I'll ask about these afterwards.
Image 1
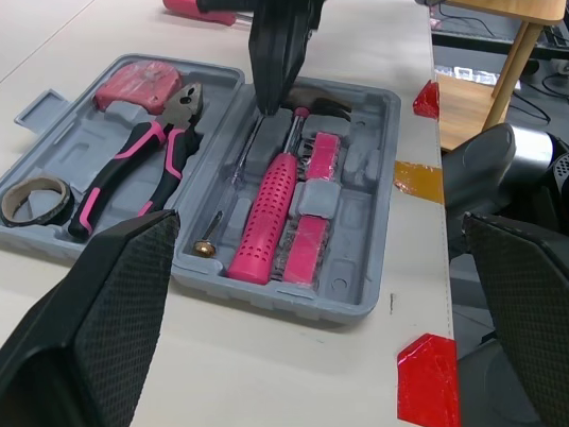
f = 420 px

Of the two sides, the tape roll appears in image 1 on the left.
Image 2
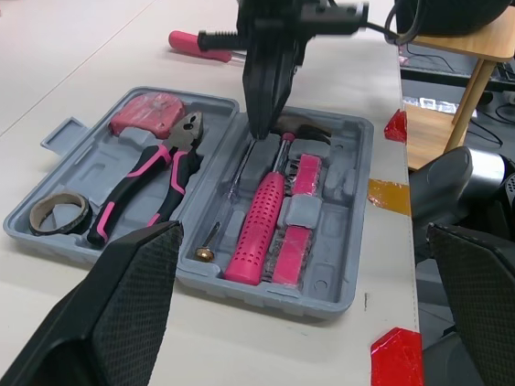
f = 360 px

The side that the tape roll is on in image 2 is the left.
